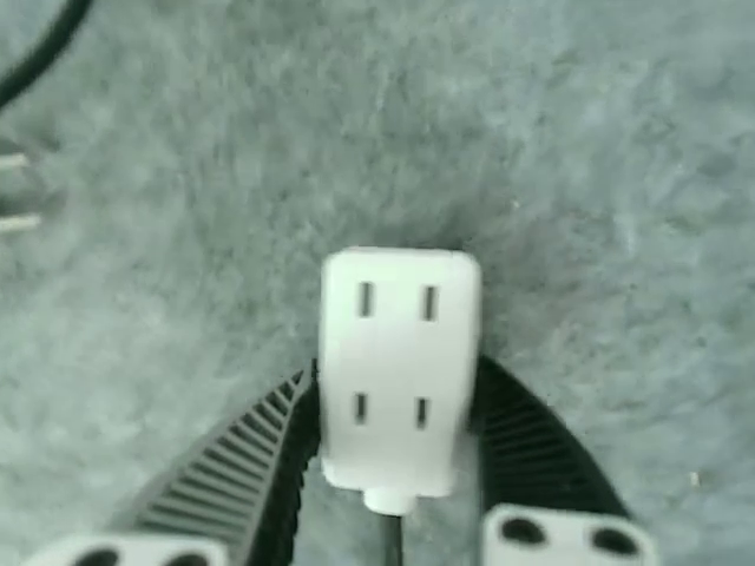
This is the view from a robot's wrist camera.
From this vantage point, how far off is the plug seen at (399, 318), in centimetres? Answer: About 9.8 cm.
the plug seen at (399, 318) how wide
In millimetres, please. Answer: It measures about 29 mm.
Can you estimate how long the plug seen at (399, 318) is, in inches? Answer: 2.1 in.
